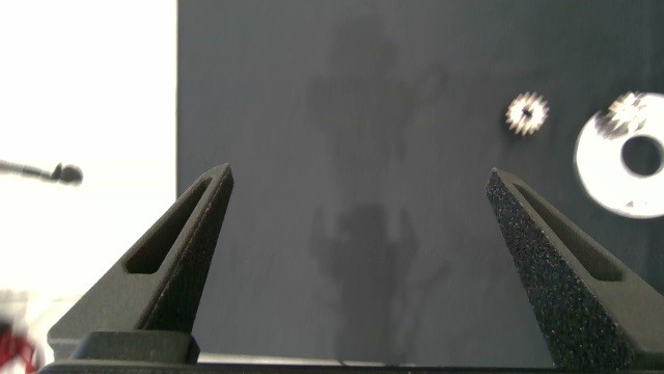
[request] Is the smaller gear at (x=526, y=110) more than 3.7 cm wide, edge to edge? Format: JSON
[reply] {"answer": true}
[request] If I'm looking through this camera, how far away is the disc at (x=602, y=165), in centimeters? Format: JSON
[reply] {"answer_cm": 39.2}
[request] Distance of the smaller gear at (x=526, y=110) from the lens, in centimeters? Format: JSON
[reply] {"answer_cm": 38.8}
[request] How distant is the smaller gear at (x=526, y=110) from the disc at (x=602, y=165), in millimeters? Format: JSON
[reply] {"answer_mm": 112}
